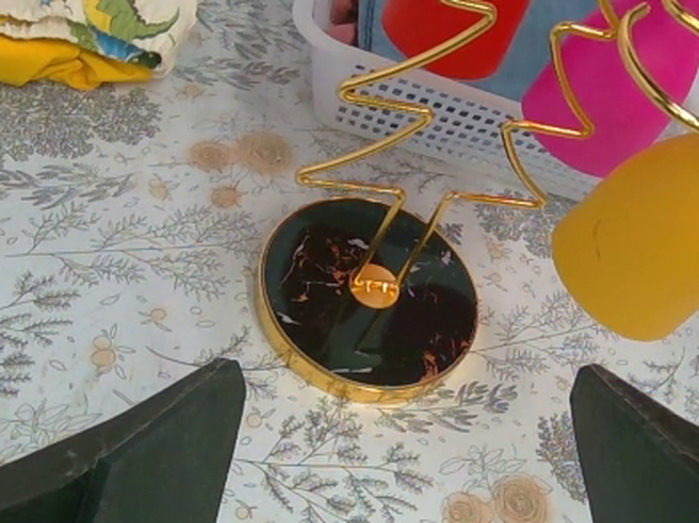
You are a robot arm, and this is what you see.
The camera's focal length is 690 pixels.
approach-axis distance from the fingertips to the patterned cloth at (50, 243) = 21.2 centimetres.
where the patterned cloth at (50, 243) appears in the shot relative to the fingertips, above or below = Above.
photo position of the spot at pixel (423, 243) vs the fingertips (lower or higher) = Higher.
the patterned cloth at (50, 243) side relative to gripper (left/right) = Left.
